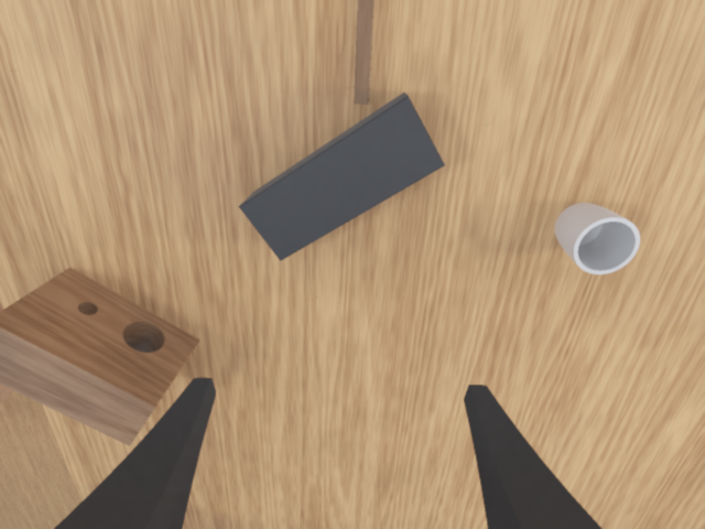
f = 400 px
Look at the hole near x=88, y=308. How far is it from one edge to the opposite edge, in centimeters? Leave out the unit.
1.2
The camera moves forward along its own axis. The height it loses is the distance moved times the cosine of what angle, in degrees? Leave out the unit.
26
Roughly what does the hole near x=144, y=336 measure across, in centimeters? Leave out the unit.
2.9
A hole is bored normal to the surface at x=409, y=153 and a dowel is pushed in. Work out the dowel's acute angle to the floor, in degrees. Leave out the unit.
90
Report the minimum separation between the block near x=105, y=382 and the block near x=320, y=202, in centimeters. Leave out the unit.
11.9
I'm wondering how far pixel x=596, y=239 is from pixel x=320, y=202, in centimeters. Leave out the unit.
17.9
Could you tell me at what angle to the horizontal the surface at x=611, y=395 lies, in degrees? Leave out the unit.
0
